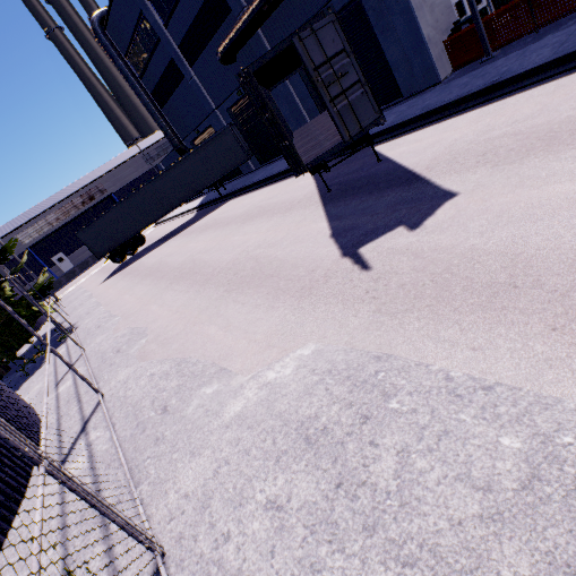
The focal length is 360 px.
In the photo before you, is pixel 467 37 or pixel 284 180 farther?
pixel 284 180

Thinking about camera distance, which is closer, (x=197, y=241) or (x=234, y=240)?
(x=234, y=240)

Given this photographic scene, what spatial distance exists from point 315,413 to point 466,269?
101 inches

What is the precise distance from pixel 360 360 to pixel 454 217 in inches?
120

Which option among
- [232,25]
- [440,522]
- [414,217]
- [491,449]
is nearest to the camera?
[440,522]

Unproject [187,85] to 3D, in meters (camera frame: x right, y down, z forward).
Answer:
(-7.50, -15.08, 26.21)

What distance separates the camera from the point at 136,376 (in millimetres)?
7580

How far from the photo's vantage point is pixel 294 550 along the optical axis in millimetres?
2858

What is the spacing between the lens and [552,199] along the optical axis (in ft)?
15.5

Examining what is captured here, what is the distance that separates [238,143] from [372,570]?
2345 cm

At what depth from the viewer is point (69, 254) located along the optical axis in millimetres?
49526

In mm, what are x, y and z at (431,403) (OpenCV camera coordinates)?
(1255, 1005, 3238)

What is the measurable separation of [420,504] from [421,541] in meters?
0.23

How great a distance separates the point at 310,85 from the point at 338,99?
14124mm

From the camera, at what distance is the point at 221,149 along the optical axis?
903 inches

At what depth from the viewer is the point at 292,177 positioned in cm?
1676

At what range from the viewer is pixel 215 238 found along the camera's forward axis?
50.0ft

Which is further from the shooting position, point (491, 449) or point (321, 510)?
point (321, 510)

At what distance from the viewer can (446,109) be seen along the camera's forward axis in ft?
35.2

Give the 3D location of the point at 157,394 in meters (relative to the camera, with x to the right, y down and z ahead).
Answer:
(-2.25, 1.82, 6.28)

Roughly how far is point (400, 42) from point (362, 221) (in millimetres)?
11414

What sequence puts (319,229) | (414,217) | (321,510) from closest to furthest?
1. (321,510)
2. (414,217)
3. (319,229)

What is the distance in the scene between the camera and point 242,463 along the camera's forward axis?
388 centimetres
